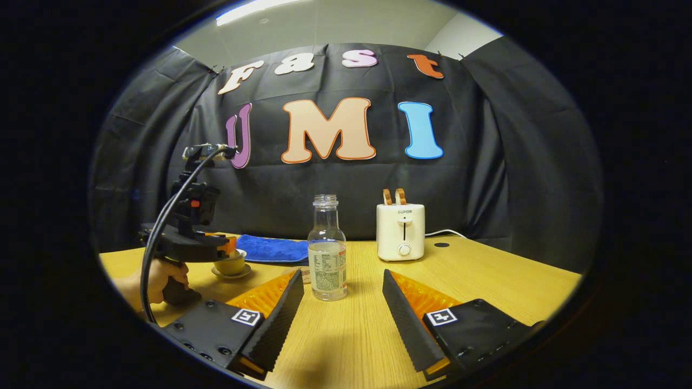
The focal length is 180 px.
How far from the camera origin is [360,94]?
62.6 centimetres

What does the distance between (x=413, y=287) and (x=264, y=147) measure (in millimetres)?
745

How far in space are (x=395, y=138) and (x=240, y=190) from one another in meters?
0.699

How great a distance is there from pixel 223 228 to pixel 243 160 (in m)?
0.370

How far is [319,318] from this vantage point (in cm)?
19.8

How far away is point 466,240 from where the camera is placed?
22.41 inches

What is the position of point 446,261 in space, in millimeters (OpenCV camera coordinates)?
(280, 201, 397)

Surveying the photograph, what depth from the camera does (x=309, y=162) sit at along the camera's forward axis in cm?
64.3

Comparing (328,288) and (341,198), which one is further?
(341,198)

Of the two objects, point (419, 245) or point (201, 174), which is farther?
point (201, 174)

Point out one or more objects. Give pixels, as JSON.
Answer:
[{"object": "pale ceiling", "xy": [351, 21]}, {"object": "bench", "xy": [486, 275]}, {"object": "bright strip light", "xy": [251, 11]}]

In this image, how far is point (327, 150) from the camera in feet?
2.068

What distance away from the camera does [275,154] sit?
2.116ft

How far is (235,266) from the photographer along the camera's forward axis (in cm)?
27.6

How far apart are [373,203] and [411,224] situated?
0.818 ft

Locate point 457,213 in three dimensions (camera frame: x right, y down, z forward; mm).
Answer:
(480, 74, 640)

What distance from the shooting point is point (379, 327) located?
17.2 centimetres

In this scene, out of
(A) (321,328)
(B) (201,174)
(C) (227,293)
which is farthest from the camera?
(B) (201,174)
